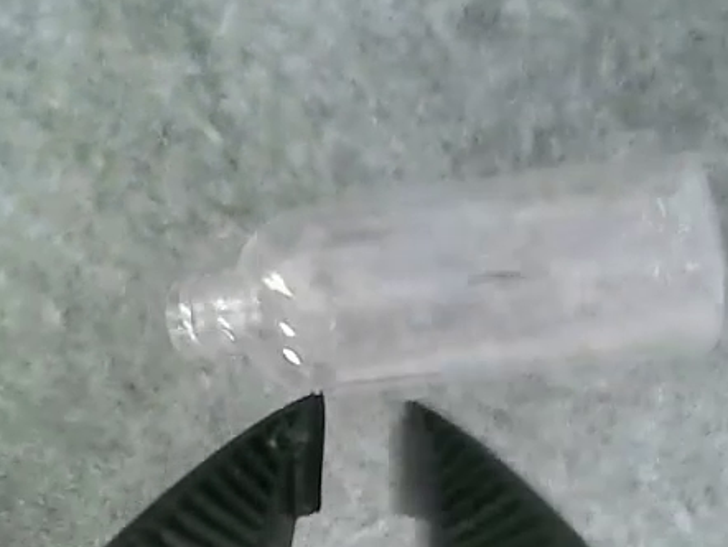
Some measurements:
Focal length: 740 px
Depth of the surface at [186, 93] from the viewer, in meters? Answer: About 0.171 m.
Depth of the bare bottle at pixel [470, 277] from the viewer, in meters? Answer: About 0.182 m.
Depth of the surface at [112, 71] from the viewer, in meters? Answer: About 0.171 m.
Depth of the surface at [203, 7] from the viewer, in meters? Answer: About 0.163 m.
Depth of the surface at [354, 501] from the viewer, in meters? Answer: About 0.216 m.
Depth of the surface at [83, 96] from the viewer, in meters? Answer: About 0.174 m.
